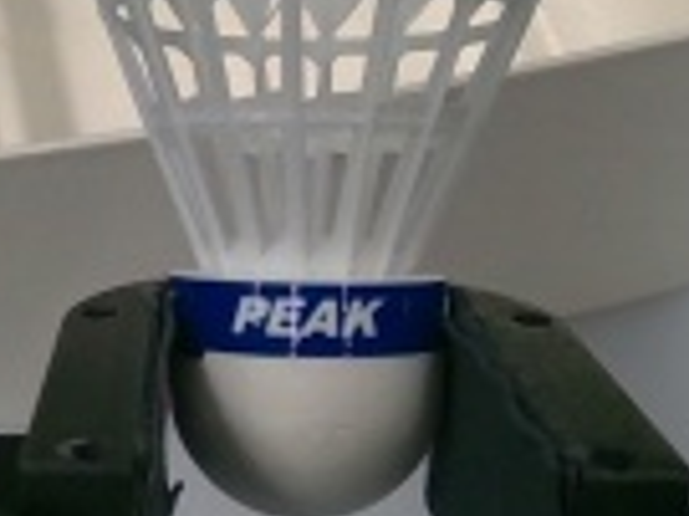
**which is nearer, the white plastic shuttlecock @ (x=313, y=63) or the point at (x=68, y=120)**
the white plastic shuttlecock @ (x=313, y=63)

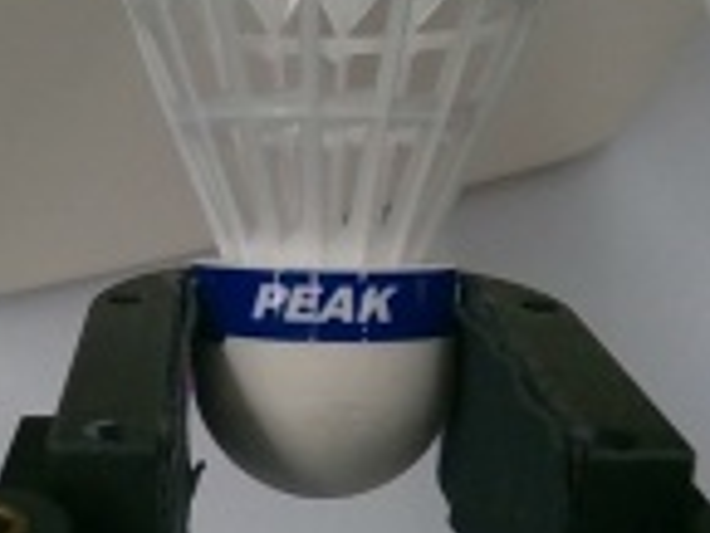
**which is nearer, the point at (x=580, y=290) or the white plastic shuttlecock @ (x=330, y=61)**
the white plastic shuttlecock @ (x=330, y=61)

